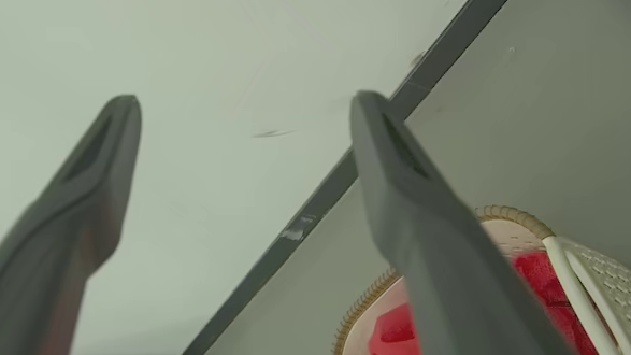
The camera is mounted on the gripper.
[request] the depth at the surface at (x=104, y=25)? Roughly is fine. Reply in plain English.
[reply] That's 575mm.
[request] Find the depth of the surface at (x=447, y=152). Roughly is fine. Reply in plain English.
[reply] The depth is 741mm.
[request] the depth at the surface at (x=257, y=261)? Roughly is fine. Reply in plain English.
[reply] 994mm, roughly.
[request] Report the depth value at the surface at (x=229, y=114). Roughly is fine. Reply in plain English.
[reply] Looks like 720mm.
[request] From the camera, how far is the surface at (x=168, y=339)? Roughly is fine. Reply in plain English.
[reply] Maybe 1135mm.
